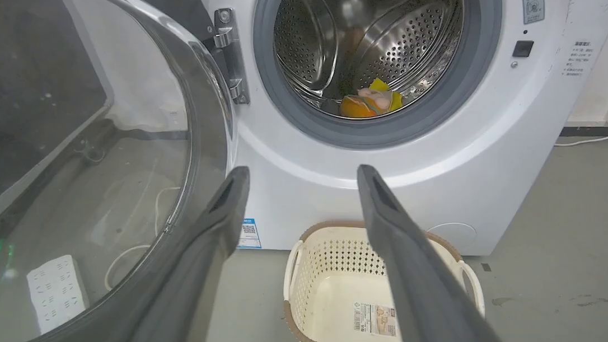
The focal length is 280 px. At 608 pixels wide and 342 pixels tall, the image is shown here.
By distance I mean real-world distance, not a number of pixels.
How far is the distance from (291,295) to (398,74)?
571mm

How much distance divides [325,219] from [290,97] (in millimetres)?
270

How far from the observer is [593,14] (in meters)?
0.30

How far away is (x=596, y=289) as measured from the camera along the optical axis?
55.6cm

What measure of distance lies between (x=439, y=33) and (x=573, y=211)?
62.0 centimetres

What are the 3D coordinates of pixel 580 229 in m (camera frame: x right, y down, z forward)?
(0.713, 0.153, 0.670)

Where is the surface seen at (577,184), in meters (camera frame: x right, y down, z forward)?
(0.830, 0.044, 0.786)

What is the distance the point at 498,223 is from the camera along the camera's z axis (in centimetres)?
53.9

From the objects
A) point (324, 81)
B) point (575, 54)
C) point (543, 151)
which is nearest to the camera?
point (575, 54)

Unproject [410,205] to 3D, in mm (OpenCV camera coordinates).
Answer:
(204, 66, 526)

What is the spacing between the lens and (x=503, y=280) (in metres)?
0.60

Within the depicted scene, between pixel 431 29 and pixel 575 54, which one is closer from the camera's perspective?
pixel 575 54

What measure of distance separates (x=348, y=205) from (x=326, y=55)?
0.43 metres

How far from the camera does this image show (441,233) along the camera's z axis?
57.2 cm

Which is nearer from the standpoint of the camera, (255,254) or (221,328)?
(221,328)

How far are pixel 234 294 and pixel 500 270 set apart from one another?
60.4cm

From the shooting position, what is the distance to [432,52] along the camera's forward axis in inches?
23.95

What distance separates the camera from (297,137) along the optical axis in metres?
0.48

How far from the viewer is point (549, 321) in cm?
52.3

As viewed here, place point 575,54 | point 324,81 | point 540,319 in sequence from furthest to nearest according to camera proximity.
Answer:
point 324,81 → point 540,319 → point 575,54

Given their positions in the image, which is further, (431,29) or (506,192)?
(431,29)

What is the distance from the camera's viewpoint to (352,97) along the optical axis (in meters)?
0.67

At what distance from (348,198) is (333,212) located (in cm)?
5.0
